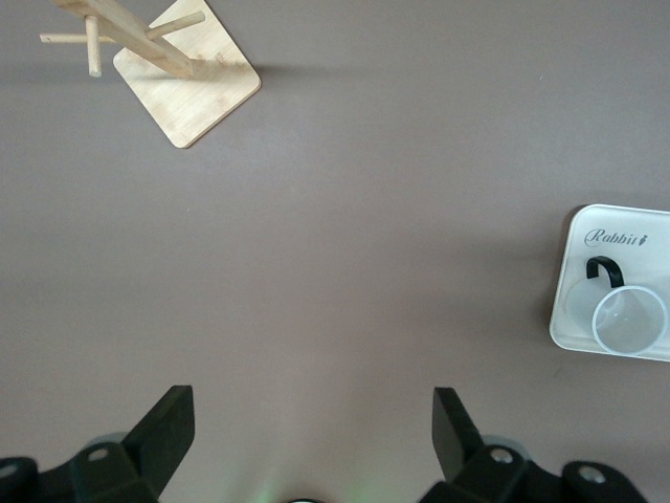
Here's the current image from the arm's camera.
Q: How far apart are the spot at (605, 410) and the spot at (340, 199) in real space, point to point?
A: ~53.1 centimetres
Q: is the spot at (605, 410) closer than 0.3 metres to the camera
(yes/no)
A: no
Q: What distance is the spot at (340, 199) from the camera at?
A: ~60.5 centimetres
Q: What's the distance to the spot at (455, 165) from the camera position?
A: ~58.8 centimetres
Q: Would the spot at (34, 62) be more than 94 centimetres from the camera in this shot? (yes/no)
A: no
